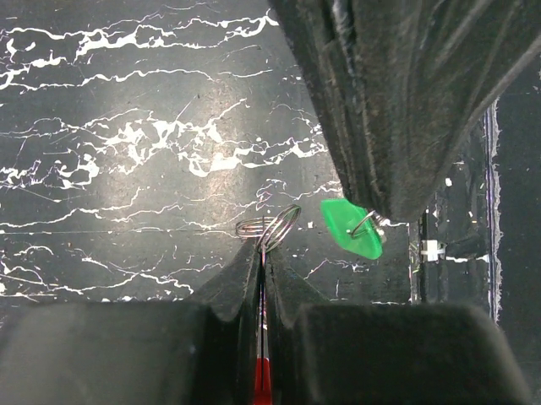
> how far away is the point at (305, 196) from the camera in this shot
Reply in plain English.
About 32.7 cm.
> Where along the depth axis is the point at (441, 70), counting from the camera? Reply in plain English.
It's about 6.1 cm away.
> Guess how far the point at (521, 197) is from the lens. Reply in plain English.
32.3 cm.
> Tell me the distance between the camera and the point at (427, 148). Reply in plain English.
I'd say 7.0 cm.
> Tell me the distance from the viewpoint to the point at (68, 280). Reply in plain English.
That's 32.9 cm.
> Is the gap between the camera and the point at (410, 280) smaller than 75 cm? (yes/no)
yes
